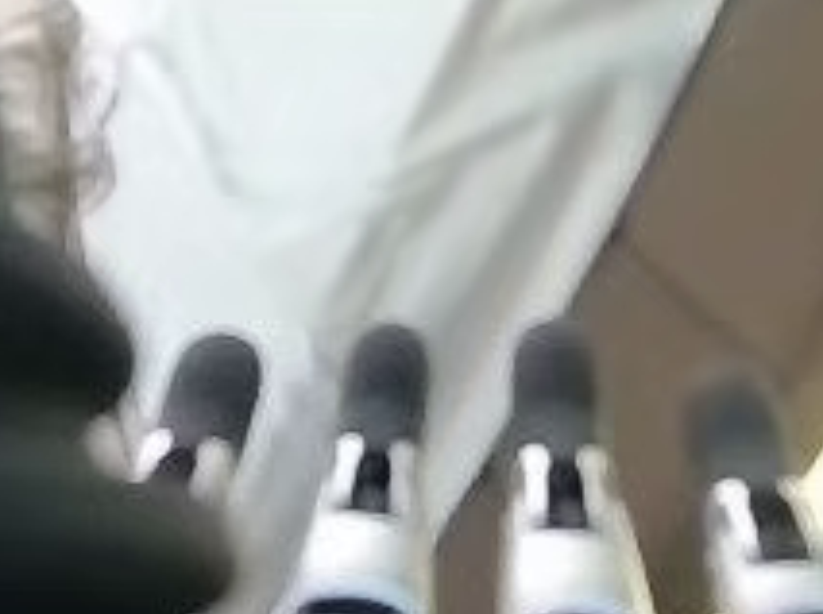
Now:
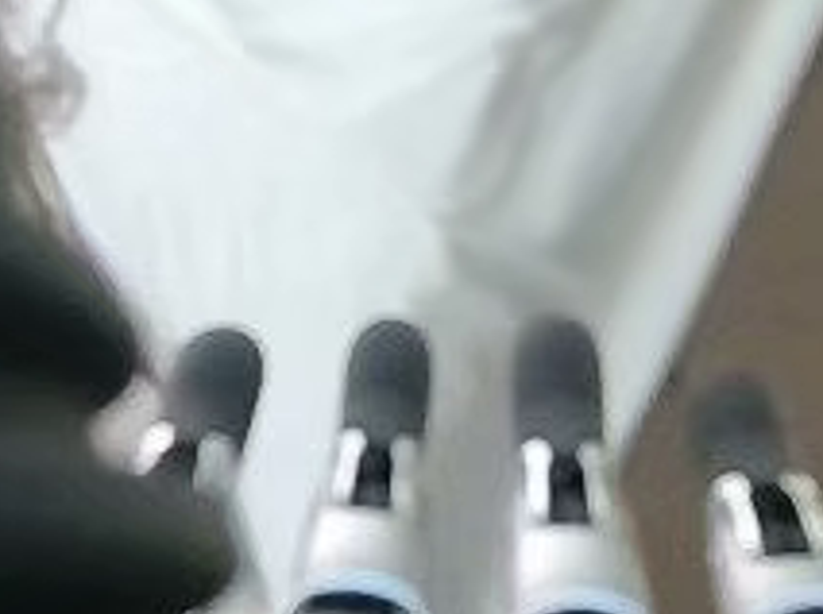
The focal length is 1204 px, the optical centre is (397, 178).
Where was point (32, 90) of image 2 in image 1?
[80, 173]
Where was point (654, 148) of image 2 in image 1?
[478, 302]
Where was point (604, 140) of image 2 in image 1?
[438, 291]
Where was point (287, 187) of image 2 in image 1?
[219, 288]
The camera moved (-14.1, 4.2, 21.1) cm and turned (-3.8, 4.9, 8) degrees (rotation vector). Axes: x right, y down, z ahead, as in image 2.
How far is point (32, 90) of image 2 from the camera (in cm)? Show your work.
Same point in image 1: (80, 173)
Lens distortion: small
Without the rotation = (80, 173) rotated by (3.8, -4.9, -8) degrees = (-36, 145)
Shift in x = -36 - 32 = -68 px
Pixels from centre = -36 - 397 = -433 px
Depth = (focal length × move right - pixels from centre × move ahead) / shift = (1204 × (-14.1) - (-433) × 21.1) / (-68) = (-16976.4 - (-9136.3)) / (-68) = -7840.1 / (-68) = 115.3 cm
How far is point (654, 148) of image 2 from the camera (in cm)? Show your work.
Same point in image 1: (478, 302)
Lens distortion: small
Without the rotation = (478, 302) rotated by (3.8, -4.9, -8) degrees = (386, 217)
Shift in x = 386 - 654 = -268 px
Pixels from centre = 386 - 397 = -11 px
Depth = (focal length × move right - pixels from centre × move ahead) / shift = (1204 × (-14.1) - (-11) × 21.1) / (-268) = (-16976.4 - (-232.1)) / (-268) = -16744.3 / (-268) = 62.5 cm
